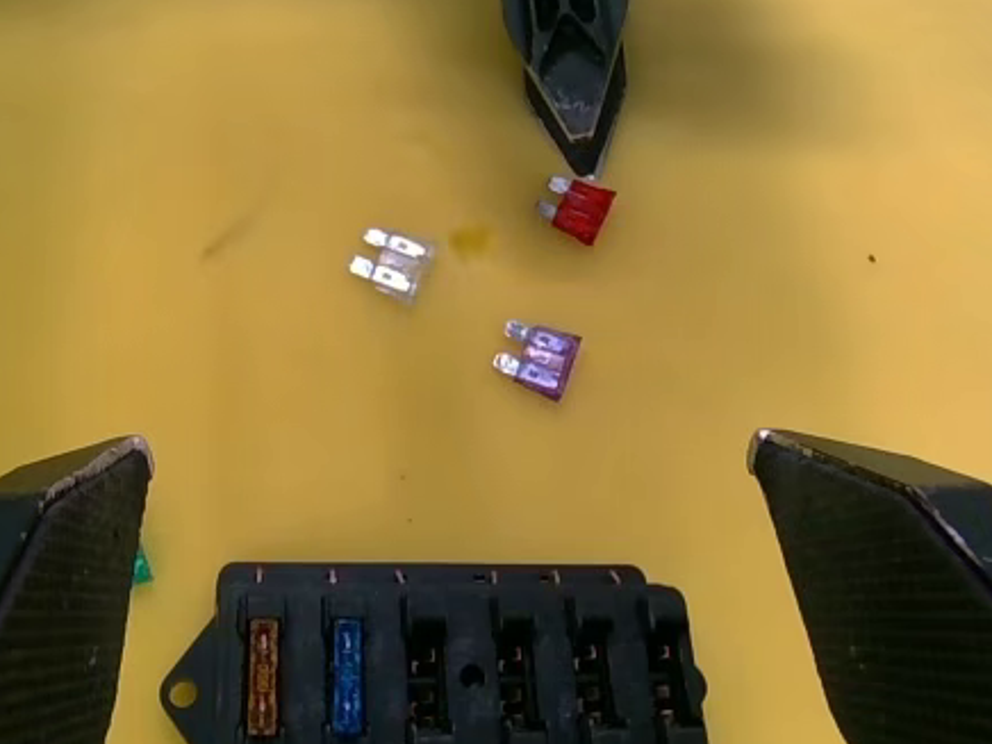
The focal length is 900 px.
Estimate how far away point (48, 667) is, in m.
0.073
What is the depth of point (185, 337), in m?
0.205
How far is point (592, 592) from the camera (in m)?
0.170
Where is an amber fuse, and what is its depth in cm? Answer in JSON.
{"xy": [260, 679], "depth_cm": 15.4}
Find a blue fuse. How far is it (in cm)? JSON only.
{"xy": [346, 679], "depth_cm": 15.6}
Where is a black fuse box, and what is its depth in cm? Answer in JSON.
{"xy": [447, 731], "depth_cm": 15.8}
